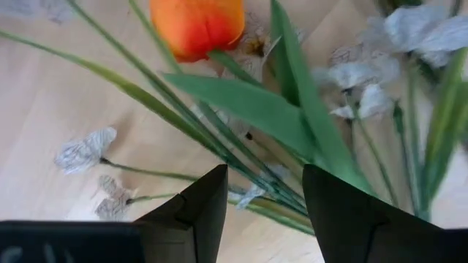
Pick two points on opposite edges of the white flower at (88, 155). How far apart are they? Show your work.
Physical size ≈ 1.5 cm
Opposite edges: (82, 140), (93, 165)
Apparent size = √((93 - 82)² + (165 - 140)²) = 27 px
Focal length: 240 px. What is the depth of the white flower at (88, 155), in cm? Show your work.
Distance = focal length × physical size / apparent size = 240 × 1.5 / 27 = 13.3 cm
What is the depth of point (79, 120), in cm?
12.8
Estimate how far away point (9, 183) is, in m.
0.146
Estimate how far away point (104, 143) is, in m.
0.129
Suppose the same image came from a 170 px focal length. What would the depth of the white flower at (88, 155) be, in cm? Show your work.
Distance = focal length × physical size / apparent size = 170 × 1.5 / 27 = 9.4 cm
